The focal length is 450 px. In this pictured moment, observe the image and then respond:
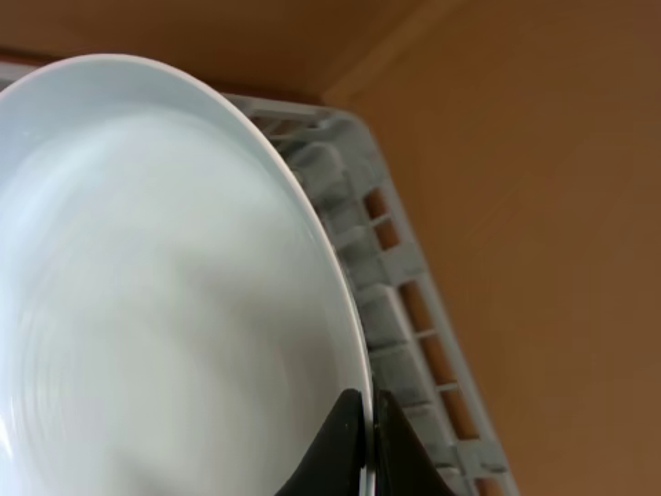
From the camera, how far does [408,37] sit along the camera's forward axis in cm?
47.4

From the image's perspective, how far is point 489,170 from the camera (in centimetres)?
42.3

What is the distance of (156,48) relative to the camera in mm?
406

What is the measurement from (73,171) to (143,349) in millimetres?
64

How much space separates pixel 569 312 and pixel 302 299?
13.67 inches

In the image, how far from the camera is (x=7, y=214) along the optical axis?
164mm

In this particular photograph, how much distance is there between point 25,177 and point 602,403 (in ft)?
1.433

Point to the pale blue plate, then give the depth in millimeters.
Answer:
[135, 303], 155 millimeters

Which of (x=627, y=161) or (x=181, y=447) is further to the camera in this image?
(x=627, y=161)

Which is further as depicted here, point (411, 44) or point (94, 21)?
point (411, 44)

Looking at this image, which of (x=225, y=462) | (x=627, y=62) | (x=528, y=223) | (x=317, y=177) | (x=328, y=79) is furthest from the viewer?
(x=328, y=79)

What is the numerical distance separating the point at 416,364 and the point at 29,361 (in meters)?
0.316

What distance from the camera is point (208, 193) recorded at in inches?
5.32

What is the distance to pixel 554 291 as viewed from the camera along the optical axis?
0.393 metres

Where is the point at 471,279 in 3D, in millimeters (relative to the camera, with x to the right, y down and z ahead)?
(144, 31, 445)

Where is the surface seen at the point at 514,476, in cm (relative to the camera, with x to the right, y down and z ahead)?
(18.0, 22.3, 42.2)

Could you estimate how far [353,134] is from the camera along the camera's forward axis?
427 mm

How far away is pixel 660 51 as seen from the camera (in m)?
0.319
